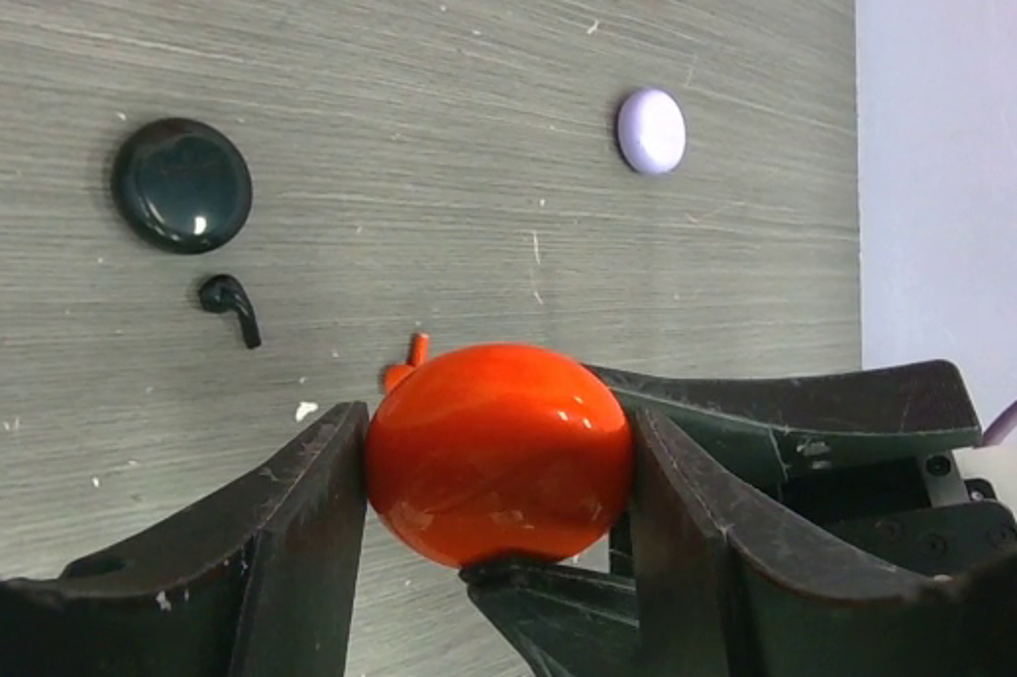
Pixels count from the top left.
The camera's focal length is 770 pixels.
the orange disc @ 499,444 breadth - 4 centimetres
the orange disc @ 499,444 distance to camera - 12 centimetres
